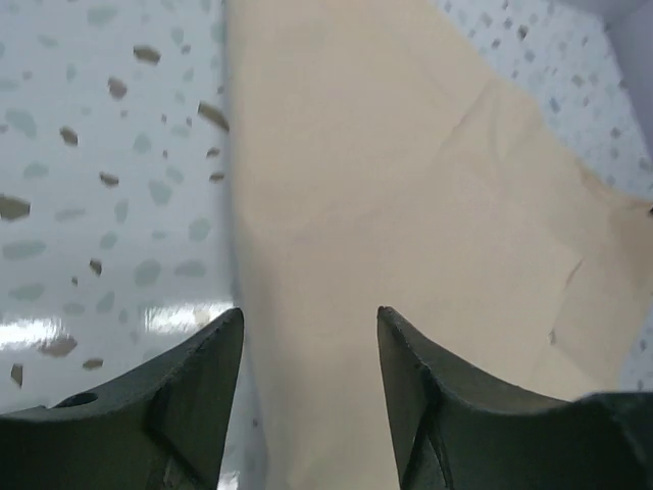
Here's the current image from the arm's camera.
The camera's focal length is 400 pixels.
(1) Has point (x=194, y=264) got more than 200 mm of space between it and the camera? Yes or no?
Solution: Yes.
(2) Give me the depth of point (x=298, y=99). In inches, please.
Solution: 13.4
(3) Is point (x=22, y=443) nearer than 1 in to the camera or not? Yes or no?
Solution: No.
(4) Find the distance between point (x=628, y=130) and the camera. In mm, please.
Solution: 575
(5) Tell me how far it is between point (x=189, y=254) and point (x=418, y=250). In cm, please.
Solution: 17.3
